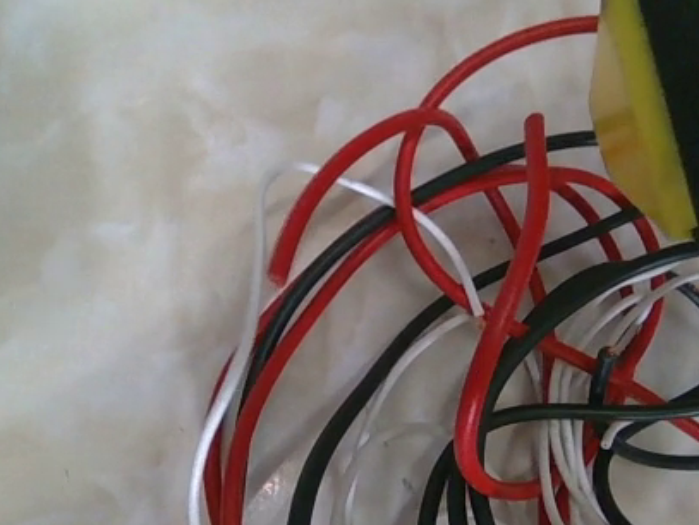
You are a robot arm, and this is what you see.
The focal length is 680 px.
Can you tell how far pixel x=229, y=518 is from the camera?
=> Measured from the camera, pixel x=229, y=518 is 10.5 centimeters away.
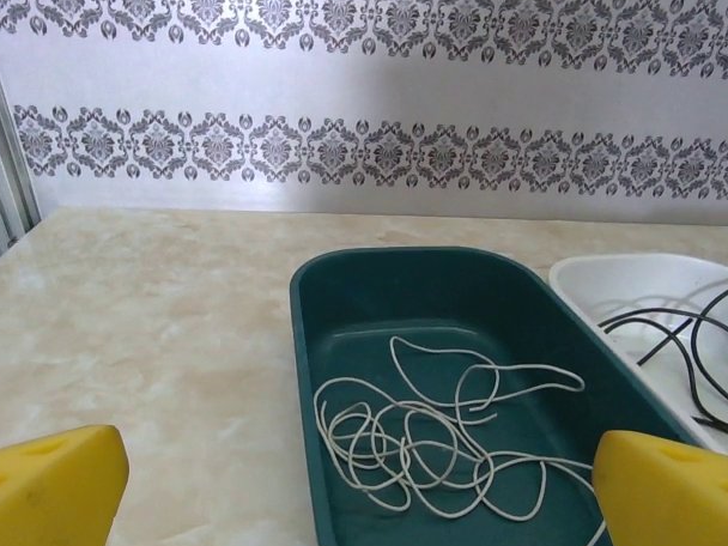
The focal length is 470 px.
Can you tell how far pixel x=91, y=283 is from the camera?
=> Measured from the camera, pixel x=91, y=283 is 38.5 centimeters away.
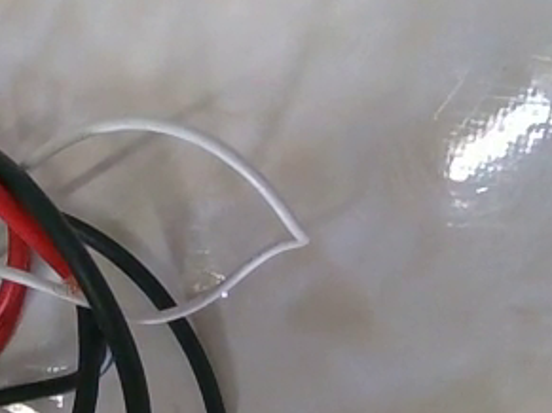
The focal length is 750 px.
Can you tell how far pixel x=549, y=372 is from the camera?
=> Measured from the camera, pixel x=549, y=372 is 12.5 centimeters away.
